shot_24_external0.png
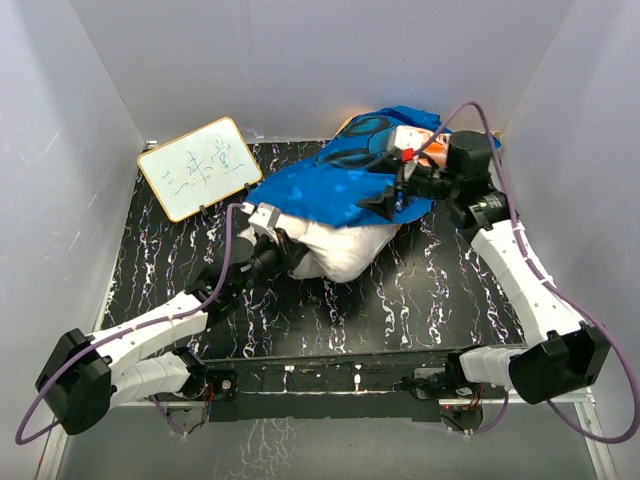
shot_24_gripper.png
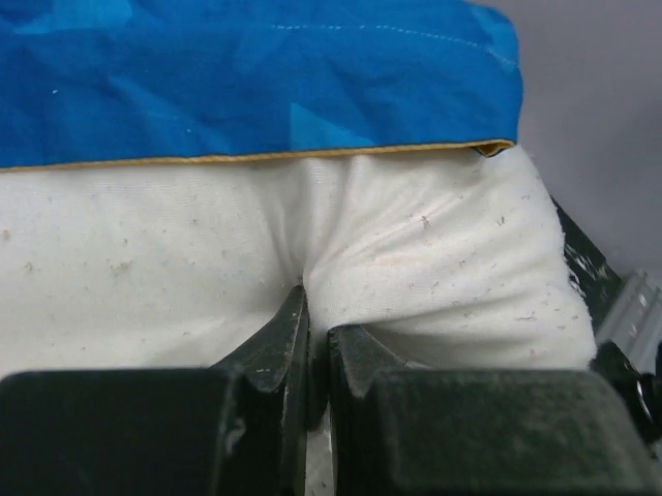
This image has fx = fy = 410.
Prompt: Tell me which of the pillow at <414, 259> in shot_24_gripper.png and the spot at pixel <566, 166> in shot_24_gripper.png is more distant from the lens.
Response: the spot at pixel <566, 166> in shot_24_gripper.png

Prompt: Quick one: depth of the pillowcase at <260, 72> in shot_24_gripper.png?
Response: about 16.0 centimetres

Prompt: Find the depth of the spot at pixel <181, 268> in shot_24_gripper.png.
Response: about 15.2 centimetres

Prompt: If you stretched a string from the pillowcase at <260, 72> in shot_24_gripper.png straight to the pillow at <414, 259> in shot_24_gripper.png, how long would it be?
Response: about 9.6 centimetres

